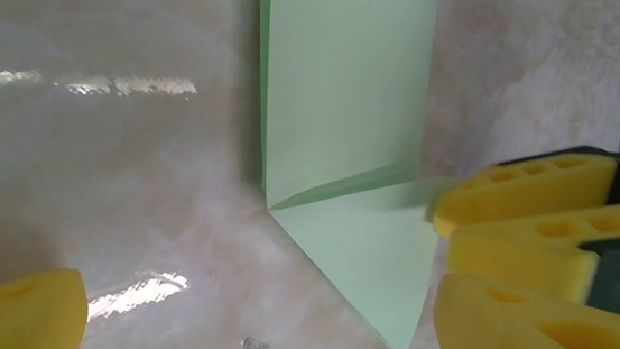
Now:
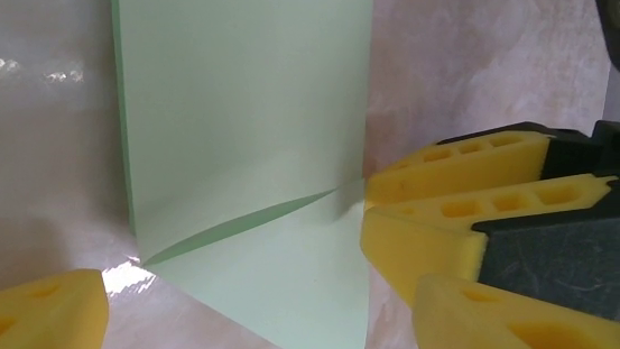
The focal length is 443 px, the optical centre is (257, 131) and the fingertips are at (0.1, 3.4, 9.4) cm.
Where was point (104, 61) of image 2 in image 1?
[246, 49]
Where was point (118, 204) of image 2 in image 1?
[247, 169]
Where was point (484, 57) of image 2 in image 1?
[518, 72]
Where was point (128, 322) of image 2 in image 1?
[247, 265]
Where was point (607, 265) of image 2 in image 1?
out of view
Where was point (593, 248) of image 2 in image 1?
out of view
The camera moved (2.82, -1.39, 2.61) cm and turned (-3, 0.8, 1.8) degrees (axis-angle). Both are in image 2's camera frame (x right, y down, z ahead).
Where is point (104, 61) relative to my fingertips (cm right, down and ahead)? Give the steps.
Same point in image 1: (246, 49)
Lens distortion: small
Without the rotation = (246, 49) rotated by (3, -0.8, -1.8) degrees = (237, 25)
Parallax in x = 237 - 104 = 133 px
Pixels from centre = 237 - 257 = -20 px
Depth = (focal length * move right - pixels from centre * move ahead) / parallax = (443 * 2.82 - (-20) * 2.61) / 133 = (1249.26 - (-52.2)) / 133 = 1301.46 / 133 = 9.8 cm
Right of the camera = (x - centre x) * depth / focal length = (104 - 257) * 9.8 / 443 = -3.4 cm
Down from the camera = (y - centre y) * depth / focal length = (61 - 131) * 9.8 / 443 = -1.5 cm
Offset = (right, down, depth) - fingertips = (-3.4, -1.5, 9.8) - (0.1, 3.4, 9.4) = (-3.5, -4.9, 0.4) cm
Is that point where the fingertips would close? no
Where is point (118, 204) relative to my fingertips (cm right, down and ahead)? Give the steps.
Same point in image 1: (247, 169)
Lens distortion: small
Without the rotation = (247, 169) rotated by (3, -0.8, -1.8) degrees = (242, 146)
Parallax in x = 242 - 118 = 124 px
Pixels from centre = 242 - 257 = -15 px
Depth = (focal length * move right - pixels from centre * move ahead) / parallax = (443 * 2.82 - (-15) * 2.61) / 124 = (1249.26 - (-39.15)) / 124 = 1288.41 / 124 = 10.4 cm
Right of the camera = (x - centre x) * depth / focal length = (118 - 257) * 10.4 / 443 = -3.3 cm
Down from the camera = (y - centre y) * depth / focal length = (204 - 131) * 10.4 / 443 = 1.7 cm
Offset = (right, down, depth) - fingertips = (-3.3, 1.7, 10.4) - (0.1, 3.4, 9.4) = (-3.4, -1.7, 1.0) cm
Is that point where the fingertips would close? no
